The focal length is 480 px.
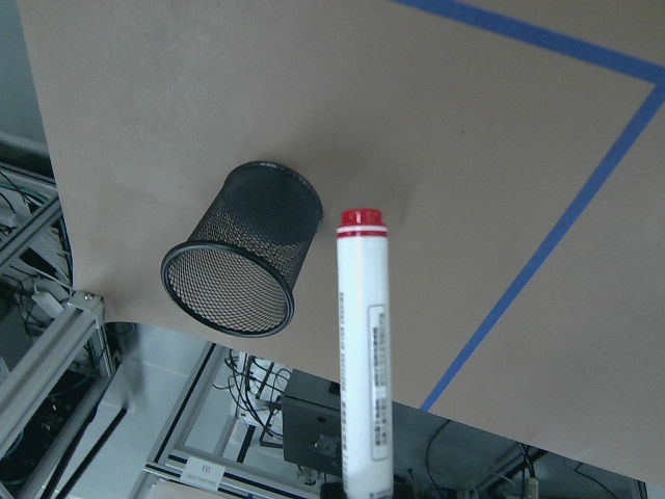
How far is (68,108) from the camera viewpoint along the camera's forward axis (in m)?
0.371

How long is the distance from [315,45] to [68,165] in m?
0.259

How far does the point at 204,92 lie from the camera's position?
334 millimetres

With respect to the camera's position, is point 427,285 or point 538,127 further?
point 427,285

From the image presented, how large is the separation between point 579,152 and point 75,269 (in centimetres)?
50.6

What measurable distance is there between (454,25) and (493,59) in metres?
0.030

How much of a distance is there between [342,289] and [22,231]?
1411 mm

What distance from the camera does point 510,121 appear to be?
30.0 cm

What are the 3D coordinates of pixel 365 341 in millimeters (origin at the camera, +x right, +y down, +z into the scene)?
(11, 31, 165)

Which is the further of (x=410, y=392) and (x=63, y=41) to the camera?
(x=410, y=392)

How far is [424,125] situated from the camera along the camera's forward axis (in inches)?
12.46

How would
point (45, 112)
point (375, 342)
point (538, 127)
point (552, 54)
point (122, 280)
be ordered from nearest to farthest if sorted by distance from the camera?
point (375, 342), point (552, 54), point (538, 127), point (45, 112), point (122, 280)

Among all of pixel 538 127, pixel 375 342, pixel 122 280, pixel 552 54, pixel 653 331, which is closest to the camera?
pixel 375 342

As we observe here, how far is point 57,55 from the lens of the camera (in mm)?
338

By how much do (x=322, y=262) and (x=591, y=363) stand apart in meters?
0.273

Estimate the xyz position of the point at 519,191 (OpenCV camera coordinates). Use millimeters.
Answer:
(130, -42, 337)

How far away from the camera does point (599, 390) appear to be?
48.2cm

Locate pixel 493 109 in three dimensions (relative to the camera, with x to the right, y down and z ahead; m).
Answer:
(0.099, -0.088, 0.297)

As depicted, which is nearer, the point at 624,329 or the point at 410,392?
the point at 624,329

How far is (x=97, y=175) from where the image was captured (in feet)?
1.378

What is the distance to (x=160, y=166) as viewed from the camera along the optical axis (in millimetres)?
396

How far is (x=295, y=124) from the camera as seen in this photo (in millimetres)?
337

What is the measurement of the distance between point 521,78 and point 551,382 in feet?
1.097
